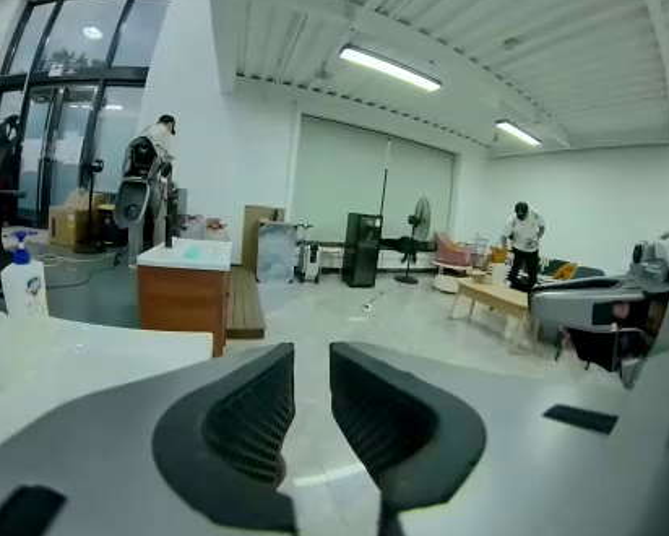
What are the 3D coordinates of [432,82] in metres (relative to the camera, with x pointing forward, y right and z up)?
(2.080, 1.108, 1.937)

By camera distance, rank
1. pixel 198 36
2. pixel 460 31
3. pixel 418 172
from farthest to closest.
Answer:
pixel 418 172, pixel 198 36, pixel 460 31

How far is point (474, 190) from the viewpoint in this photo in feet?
16.437

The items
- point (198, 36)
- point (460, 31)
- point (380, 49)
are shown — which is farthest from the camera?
point (198, 36)

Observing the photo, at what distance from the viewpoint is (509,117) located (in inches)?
123.60

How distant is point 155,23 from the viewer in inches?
85.55

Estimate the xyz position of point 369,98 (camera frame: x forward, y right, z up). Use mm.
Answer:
(3367, 621, 2719)

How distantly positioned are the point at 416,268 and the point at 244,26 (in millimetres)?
4562

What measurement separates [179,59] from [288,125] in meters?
2.004

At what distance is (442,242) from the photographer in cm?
447.3

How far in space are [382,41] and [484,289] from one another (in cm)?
281.6

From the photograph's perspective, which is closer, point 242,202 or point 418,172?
point 242,202

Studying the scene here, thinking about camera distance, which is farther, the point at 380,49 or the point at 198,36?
the point at 198,36

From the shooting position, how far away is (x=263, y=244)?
10.097 ft

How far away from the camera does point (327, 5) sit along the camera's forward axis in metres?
1.311

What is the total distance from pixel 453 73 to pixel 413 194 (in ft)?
8.152

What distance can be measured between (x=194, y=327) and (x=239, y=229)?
261.3 cm

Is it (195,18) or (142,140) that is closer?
(142,140)

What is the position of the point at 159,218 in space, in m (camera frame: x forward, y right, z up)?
(2.029, -1.718, 0.441)

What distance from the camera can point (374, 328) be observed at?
2.360m

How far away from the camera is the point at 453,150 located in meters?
4.583

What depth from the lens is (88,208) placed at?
6.928 ft

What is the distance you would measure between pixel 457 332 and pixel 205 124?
162.31 inches
